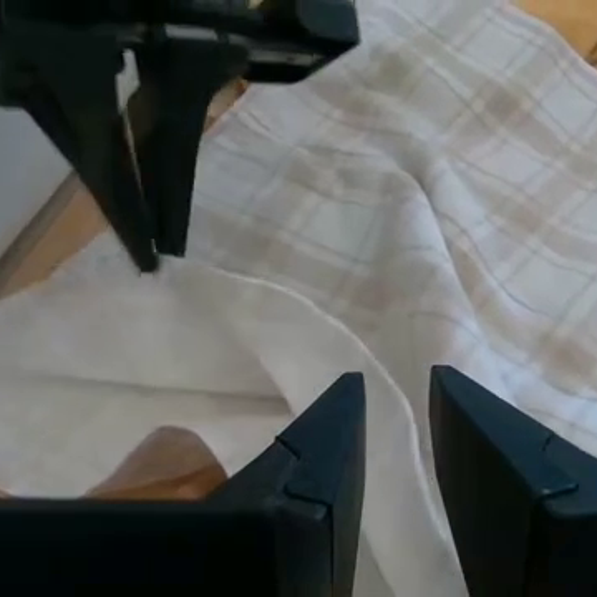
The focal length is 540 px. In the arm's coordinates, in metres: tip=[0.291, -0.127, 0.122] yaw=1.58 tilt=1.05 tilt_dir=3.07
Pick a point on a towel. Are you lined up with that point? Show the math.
Towel: pixel (523, 216)
Going straight down, the gripper lands at: (326, 561)
Offset right in the image ≈ 0.117 m
Offset up in the image ≈ 0.203 m
Image right, in the arm's axes = (cos(yaw), sin(yaw)) = (cos(1.58), sin(1.58)) = (-0.009, 1.000)
Image up, in the arm's axes = (-sin(yaw), cos(yaw)) = (-1.000, -0.009)
Move = offset right × image right + offset up × image up = 0.117 × (-0.009, 1.000) + 0.203 × (-1.000, -0.009) = (-0.204, 0.115) m
Target = tip + move = (0.291, -0.127) + (-0.204, 0.115) = (0.087, -0.012) m
Length of the move = √((-0.204)² + 0.115²) = 0.234 m
Lined up (within 0.02 m)? 0.234 ≥ 0.02, so no
